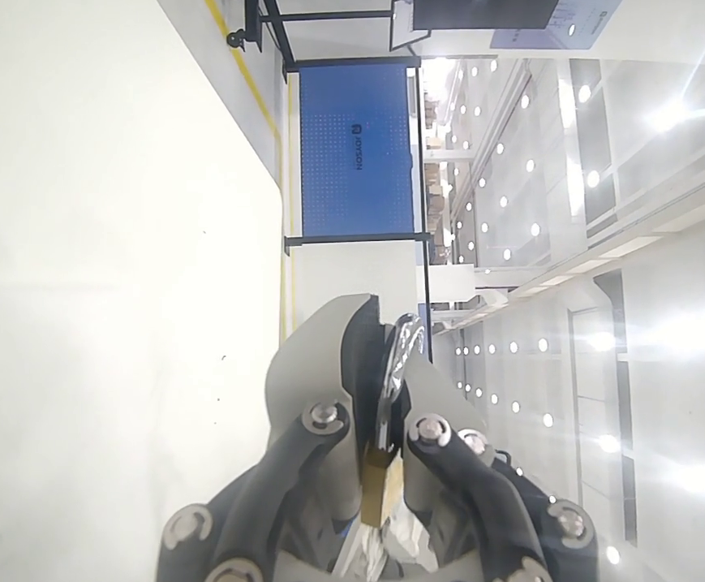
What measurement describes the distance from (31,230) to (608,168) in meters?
6.06

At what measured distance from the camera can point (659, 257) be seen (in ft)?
12.98

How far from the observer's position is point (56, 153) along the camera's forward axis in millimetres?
220

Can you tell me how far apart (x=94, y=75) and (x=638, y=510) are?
5.96m

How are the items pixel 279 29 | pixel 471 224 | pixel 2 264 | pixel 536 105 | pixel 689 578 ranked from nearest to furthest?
1. pixel 2 264
2. pixel 279 29
3. pixel 689 578
4. pixel 536 105
5. pixel 471 224

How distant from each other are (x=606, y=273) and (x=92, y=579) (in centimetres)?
582.8

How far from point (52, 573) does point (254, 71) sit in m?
2.93

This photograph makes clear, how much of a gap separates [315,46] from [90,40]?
346.5 cm

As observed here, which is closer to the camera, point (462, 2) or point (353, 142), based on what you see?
point (462, 2)

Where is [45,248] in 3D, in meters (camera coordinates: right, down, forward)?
(-0.156, -0.021, 0.209)

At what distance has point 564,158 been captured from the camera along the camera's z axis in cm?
552.7

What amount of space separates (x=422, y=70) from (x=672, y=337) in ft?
12.14

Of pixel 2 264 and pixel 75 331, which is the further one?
pixel 75 331

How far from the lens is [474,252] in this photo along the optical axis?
25.429ft

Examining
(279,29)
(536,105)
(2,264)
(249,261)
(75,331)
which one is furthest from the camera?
(536,105)

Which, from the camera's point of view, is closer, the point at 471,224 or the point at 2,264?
the point at 2,264

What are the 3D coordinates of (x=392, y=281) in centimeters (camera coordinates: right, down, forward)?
(32.2, -7.7, 315.2)

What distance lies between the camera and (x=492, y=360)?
24.432ft

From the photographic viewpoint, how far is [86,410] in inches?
8.96

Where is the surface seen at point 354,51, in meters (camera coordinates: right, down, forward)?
(0.023, -1.909, 3.286)

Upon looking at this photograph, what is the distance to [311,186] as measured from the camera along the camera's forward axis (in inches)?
128.53

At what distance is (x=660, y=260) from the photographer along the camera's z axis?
3948 mm

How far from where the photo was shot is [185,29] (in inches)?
69.28
